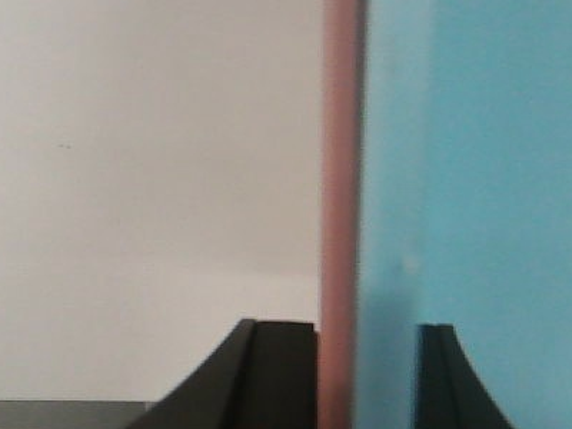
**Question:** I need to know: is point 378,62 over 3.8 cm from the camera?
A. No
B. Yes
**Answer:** B. Yes

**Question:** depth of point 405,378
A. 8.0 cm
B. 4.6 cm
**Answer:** A. 8.0 cm

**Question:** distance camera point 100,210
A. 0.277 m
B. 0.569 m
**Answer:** A. 0.277 m

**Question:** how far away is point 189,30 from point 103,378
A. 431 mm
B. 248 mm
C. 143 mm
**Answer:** C. 143 mm

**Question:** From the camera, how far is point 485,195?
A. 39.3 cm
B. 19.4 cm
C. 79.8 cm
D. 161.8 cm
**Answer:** B. 19.4 cm

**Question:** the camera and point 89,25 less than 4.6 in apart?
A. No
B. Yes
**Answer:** A. No

